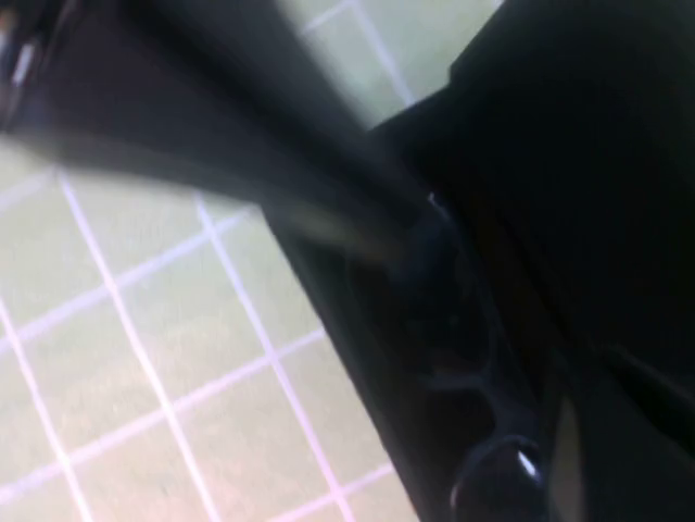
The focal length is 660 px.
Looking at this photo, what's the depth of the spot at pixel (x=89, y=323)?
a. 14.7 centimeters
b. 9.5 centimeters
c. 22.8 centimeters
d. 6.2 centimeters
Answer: c. 22.8 centimeters
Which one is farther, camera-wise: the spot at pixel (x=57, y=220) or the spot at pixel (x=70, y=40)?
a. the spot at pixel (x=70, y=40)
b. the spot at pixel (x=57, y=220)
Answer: b. the spot at pixel (x=57, y=220)
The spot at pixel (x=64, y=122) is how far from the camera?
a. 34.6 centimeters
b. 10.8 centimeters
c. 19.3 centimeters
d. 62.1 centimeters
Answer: b. 10.8 centimeters
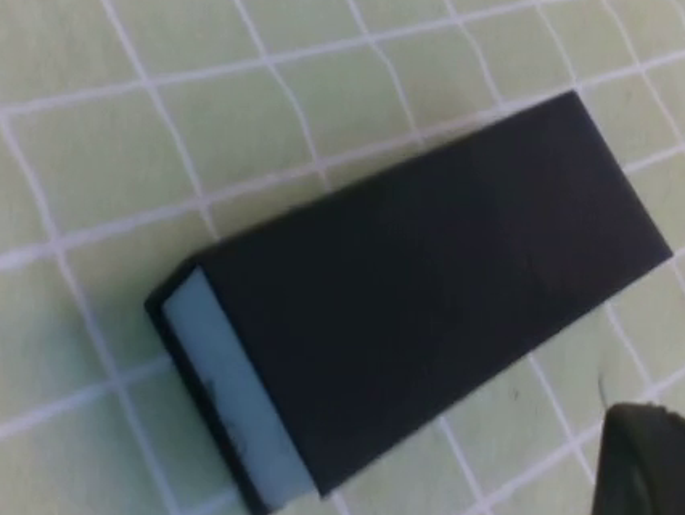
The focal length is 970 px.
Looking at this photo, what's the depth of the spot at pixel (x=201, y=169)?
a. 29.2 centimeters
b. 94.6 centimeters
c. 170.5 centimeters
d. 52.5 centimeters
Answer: a. 29.2 centimeters
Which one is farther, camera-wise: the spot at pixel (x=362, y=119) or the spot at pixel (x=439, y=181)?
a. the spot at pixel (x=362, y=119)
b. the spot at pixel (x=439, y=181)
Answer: a. the spot at pixel (x=362, y=119)
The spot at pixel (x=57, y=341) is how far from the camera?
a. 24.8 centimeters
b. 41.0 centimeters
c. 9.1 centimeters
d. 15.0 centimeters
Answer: a. 24.8 centimeters
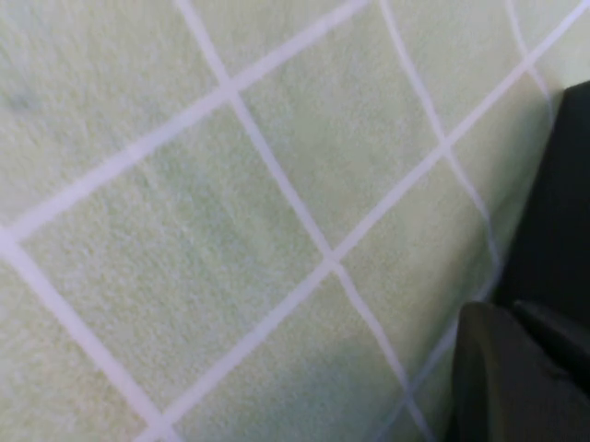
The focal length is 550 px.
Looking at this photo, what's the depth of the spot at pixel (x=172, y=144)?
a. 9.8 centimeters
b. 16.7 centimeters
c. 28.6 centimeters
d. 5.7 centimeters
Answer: a. 9.8 centimeters
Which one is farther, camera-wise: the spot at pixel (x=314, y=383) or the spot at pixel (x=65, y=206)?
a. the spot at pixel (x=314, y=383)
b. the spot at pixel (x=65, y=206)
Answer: a. the spot at pixel (x=314, y=383)
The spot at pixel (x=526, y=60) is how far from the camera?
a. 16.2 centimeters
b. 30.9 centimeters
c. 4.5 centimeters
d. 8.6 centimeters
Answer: a. 16.2 centimeters
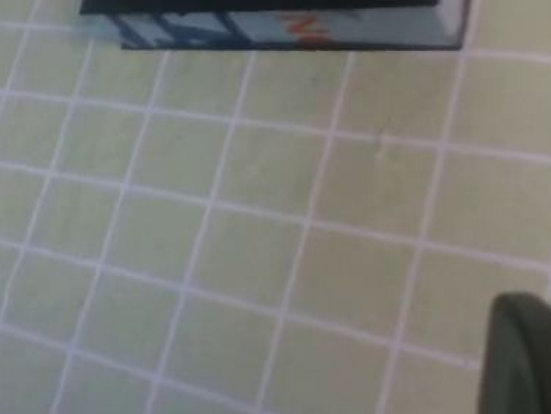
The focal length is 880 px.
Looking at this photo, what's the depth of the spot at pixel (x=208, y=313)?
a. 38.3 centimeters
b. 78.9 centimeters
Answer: a. 38.3 centimeters
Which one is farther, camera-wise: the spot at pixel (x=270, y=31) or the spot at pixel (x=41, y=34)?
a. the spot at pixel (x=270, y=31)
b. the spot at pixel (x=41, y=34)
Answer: b. the spot at pixel (x=41, y=34)
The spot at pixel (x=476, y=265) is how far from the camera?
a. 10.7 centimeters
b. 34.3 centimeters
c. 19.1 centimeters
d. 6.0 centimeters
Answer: b. 34.3 centimeters
